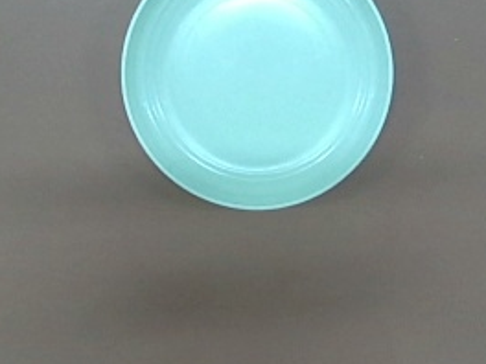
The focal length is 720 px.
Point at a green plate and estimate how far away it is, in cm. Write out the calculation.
Location: (258, 52)
Edge pixels: (122, 73), (391, 73)
Span in the image = 391 − 122 = 269 px
Physical span ≈ 19.5 cm
Depth = focal length × physical span ÷ span in the image = 720 × 19.5 ÷ 269 = 52.2 cm
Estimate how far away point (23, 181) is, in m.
0.563
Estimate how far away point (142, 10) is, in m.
0.506
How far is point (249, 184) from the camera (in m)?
0.548
